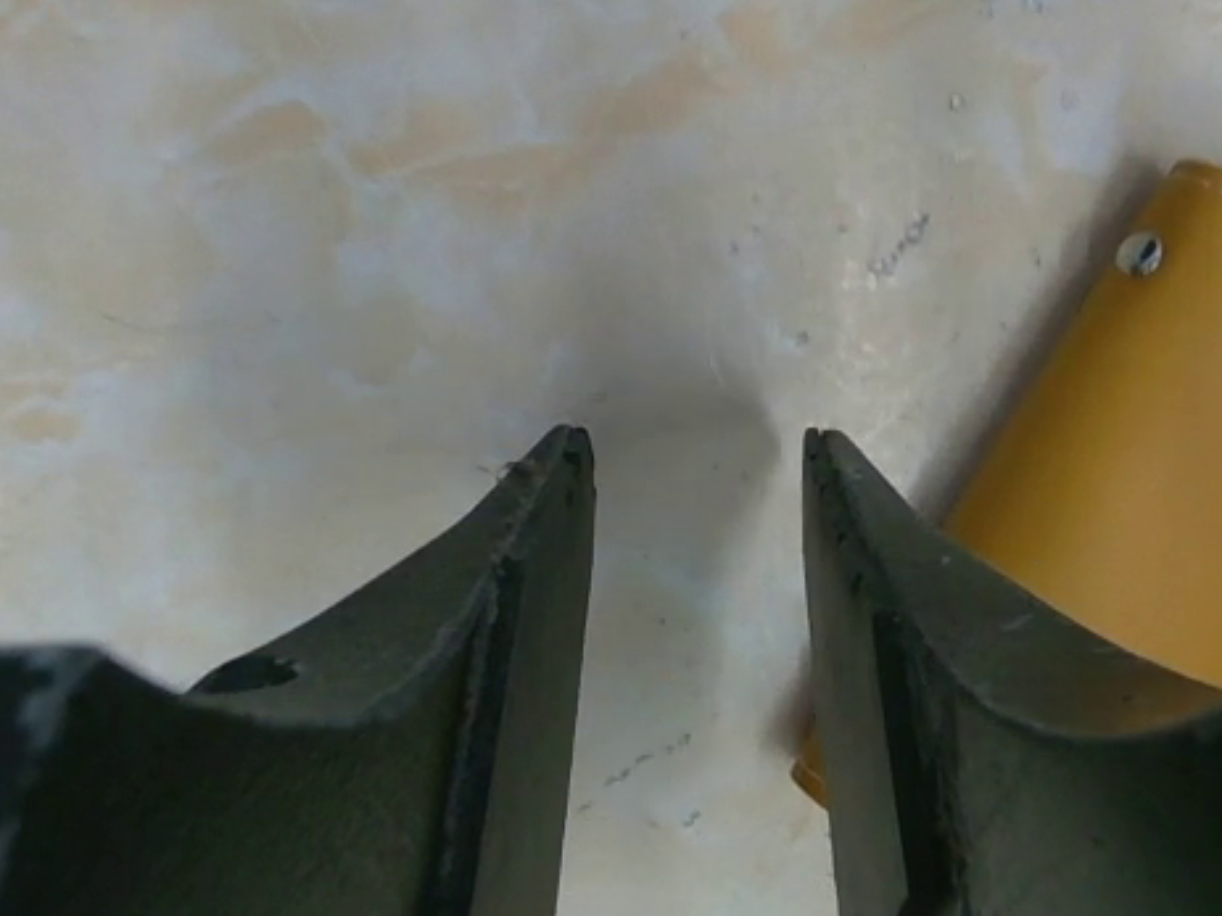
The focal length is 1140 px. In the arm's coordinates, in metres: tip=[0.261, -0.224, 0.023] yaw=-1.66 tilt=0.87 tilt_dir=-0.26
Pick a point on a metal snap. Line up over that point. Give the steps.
Metal snap: at (1138, 260)
Where the gripper would land: (681, 449)
Offset right in the picture ≈ 0.063 m
Offset up in the picture ≈ 0.026 m
Picture right, in the arm's axes = (cos(yaw), sin(yaw)) = (cos(-1.66), sin(-1.66)) = (-0.089, -0.996)
Picture up, in the arm's axes = (-sin(yaw), cos(yaw)) = (0.996, -0.089)
Move = offset right · picture right + offset up · picture up = 0.063 · (-0.089, -0.996) + 0.026 · (0.996, -0.089) = (0.020, -0.065) m
Goal = tip + move = (0.261, -0.224) + (0.020, -0.065) = (0.281, -0.289) m
Distance to move = √(0.020² + (-0.065)²) = 0.068 m
Already lined up (within 0.02 m)? 0.068 ≥ 0.02, so no
